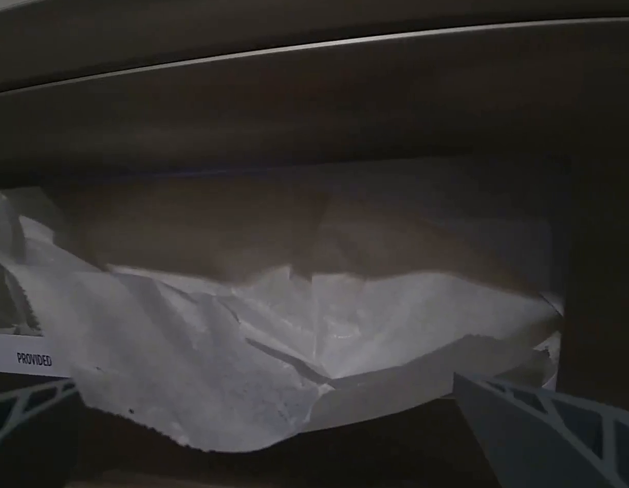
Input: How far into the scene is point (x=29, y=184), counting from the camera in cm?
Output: 16.1 cm
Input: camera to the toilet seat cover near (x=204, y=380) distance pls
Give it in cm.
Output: 14.2 cm
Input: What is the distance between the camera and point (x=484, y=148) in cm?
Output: 13.3 cm
